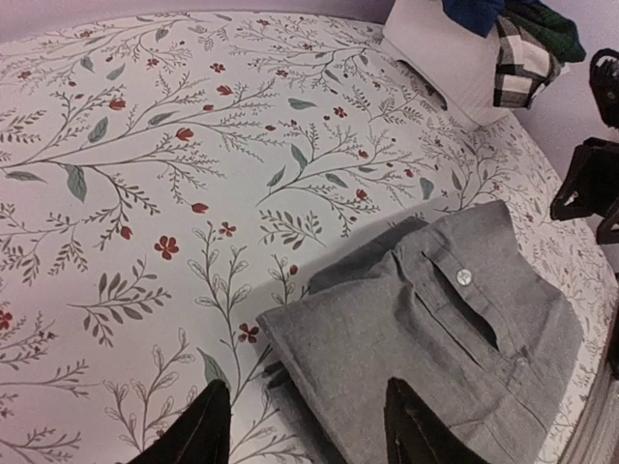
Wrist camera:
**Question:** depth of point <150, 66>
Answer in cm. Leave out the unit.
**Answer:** 28.5

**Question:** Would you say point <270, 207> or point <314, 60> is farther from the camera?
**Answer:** point <314, 60>

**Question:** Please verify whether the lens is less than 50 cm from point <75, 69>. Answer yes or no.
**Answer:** Yes.

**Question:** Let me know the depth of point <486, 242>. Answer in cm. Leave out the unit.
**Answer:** 26.3

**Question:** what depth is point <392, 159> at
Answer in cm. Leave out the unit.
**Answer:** 33.9

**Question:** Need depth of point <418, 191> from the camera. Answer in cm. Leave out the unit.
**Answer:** 32.9

